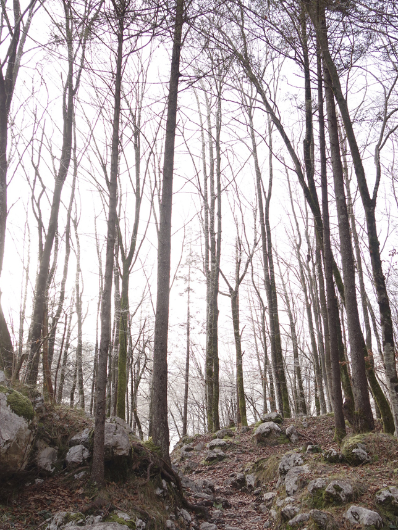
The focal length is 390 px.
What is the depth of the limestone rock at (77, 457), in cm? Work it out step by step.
Edges: (75, 445), (75, 467)
True span ≈ 26.2 cm
Span in the image = 467 − 445 = 22 px
Distance from the camera = focal length × true span / span in the image = 390 × 26.2 / 22 = 464.5 cm
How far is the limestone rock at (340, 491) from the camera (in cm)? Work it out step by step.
Edges: (324, 491), (352, 491)
True span ≈ 34.3 cm
Span in the image = 352 − 324 = 28 px
Distance from the camera = focal length × true span / span in the image = 390 × 34.3 / 28 = 477.7 cm
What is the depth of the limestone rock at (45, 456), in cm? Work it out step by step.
Edges: (42, 440), (42, 471)
True span ≈ 35.5 cm
Span in the image = 471 − 440 = 31 px
Distance from the camera = focal length × true span / span in the image = 390 × 35.5 / 31 = 446.6 cm
